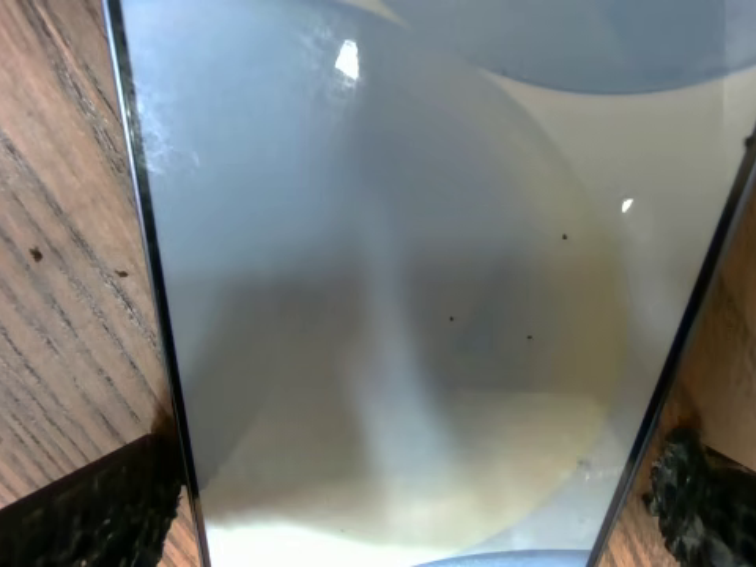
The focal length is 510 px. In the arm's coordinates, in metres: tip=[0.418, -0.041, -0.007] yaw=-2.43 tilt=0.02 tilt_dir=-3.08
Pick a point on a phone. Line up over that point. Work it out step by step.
Phone: at (444, 174)
Spot straight below the gripper: (421, 465)
Error right in the picture ≈ 0.003 m
Error up in the picture ≈ 0.054 m
Picture right, in the arm's axes = (cos(yaw), sin(yaw)) = (cos(-2.43), sin(-2.43)) = (-0.757, -0.653)
Picture up, in the arm's axes = (-sin(yaw), cos(yaw)) = (0.653, -0.757)
Move = error right × picture right + error up × picture up = 0.003 × (-0.757, -0.653) + 0.054 × (0.653, -0.757) = (0.033, -0.043) m
Goal = tip + move = (0.418, -0.041) + (0.033, -0.043) = (0.451, -0.084) m
Distance to move = √(0.033² + (-0.043)²) = 0.054 m
Lined up before the move (within 0.02 m)? 0.054 ≥ 0.02, so no
